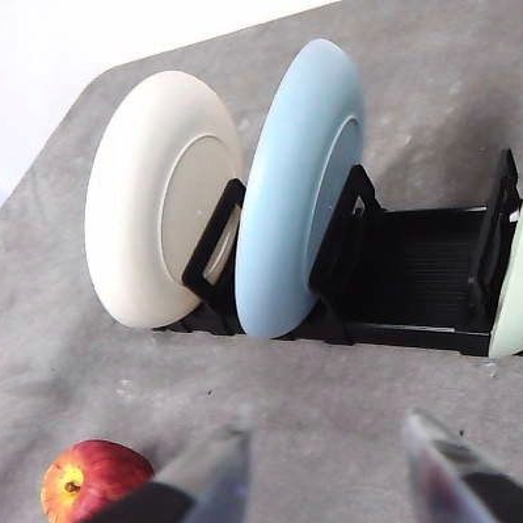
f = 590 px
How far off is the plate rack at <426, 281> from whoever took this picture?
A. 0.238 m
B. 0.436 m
B

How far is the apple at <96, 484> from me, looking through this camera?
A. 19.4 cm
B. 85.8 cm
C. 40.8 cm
C

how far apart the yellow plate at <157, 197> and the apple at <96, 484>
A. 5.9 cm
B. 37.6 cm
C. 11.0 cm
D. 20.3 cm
D

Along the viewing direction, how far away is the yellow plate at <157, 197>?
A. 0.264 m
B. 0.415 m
B

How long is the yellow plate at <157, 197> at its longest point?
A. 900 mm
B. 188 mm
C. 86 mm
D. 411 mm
B

